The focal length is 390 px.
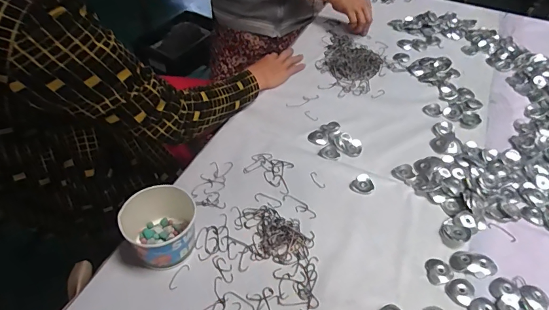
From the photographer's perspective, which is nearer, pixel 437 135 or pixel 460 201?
pixel 460 201

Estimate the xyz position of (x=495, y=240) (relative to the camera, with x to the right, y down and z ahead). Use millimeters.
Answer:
(318, 123, 552)

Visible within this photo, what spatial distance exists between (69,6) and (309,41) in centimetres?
61.2

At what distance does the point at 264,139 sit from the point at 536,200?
17.83 inches

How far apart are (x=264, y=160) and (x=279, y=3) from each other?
0.64m

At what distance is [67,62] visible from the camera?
17.36 inches

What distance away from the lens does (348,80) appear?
834mm

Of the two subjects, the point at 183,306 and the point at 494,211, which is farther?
the point at 494,211

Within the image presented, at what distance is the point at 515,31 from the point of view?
987mm

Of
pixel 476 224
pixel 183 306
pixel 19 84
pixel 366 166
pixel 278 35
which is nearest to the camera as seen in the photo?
pixel 19 84

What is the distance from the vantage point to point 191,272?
0.52m

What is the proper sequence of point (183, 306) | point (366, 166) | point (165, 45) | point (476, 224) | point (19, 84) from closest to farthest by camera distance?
point (19, 84) < point (183, 306) < point (476, 224) < point (366, 166) < point (165, 45)

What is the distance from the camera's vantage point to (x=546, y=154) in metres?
0.67

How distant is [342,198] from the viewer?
24.10 inches

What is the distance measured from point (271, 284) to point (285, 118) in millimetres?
334

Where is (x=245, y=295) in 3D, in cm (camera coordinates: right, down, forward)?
(-3.7, 18.1, 49.6)

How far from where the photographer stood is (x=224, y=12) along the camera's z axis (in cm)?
115.2

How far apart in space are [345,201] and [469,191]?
0.19 m

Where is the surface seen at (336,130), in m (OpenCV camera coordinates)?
(0.115, -0.046, 0.713)

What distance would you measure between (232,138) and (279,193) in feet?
0.47

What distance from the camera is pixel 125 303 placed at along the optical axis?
48.6 cm

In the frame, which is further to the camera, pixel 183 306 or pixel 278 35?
pixel 278 35

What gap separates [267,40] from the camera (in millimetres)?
1193
